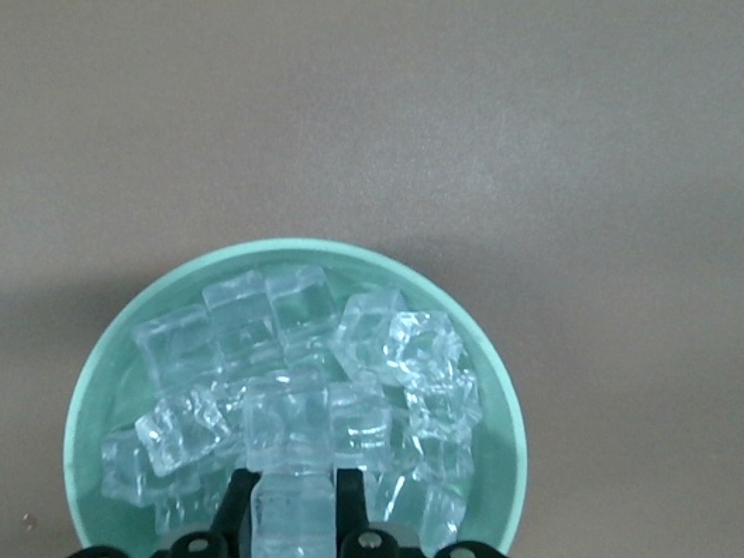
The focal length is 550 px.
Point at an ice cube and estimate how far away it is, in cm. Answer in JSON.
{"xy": [243, 323], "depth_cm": 16.8}
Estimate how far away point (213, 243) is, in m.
0.206
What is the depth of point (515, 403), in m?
0.155
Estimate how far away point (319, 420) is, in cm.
16.6
